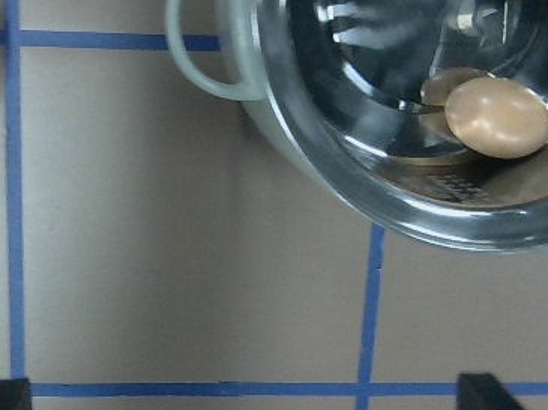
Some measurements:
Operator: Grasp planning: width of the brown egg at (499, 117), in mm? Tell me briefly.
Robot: The real-world width of the brown egg at (499, 117) is close to 56 millimetres.
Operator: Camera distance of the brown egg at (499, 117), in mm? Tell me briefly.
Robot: The depth of the brown egg at (499, 117) is 374 millimetres.
